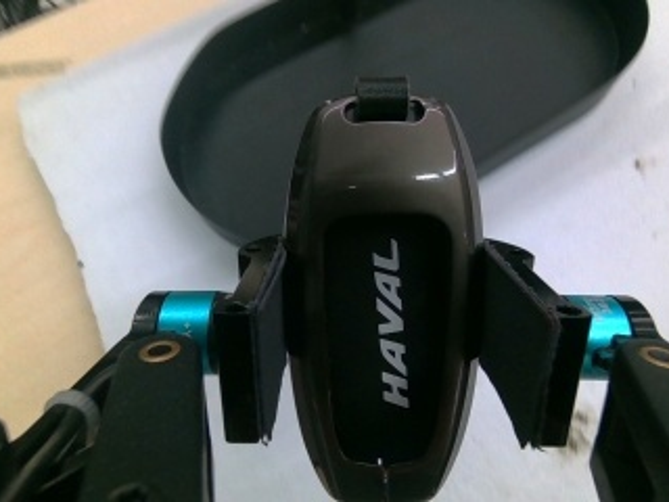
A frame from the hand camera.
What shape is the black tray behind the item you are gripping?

Oval

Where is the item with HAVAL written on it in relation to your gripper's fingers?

Between the two fingers

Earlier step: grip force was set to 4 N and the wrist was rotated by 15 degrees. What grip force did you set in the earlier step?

4 N

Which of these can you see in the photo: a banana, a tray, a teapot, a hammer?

Tray

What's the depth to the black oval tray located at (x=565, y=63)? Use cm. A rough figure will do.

28 centimetres.

